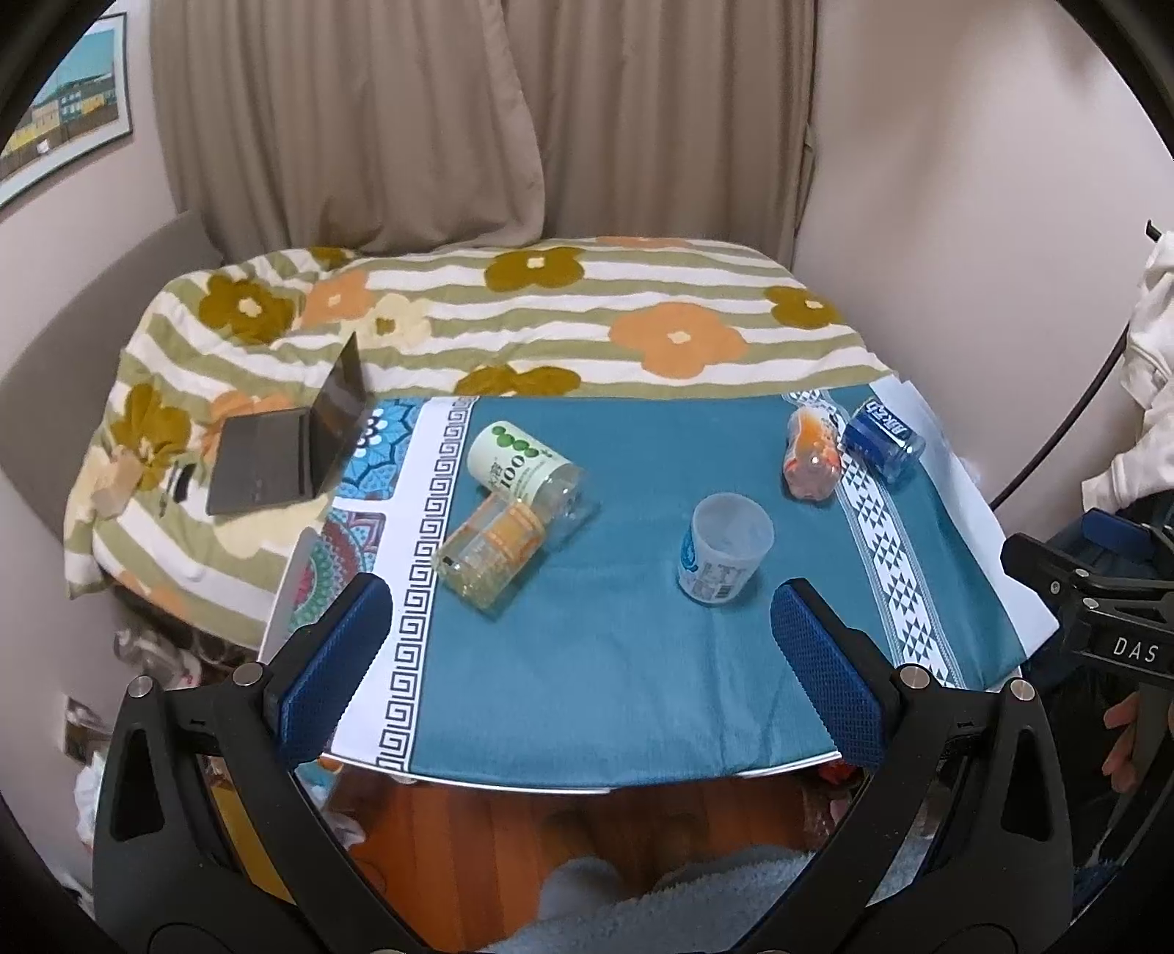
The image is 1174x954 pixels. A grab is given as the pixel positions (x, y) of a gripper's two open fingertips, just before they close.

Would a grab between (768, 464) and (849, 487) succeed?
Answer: Yes

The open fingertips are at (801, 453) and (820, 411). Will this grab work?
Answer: No

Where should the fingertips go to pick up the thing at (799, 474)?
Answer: [[770, 446], [844, 460]]

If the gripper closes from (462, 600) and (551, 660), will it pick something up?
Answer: No

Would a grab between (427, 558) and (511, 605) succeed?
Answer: Yes

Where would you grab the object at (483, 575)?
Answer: [[464, 602], [551, 536]]

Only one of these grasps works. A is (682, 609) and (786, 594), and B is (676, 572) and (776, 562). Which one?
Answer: B

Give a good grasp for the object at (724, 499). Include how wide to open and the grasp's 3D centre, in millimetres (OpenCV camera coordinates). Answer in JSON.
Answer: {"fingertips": [[675, 527], [772, 570]], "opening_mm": 85, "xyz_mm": [108, 76, 334]}

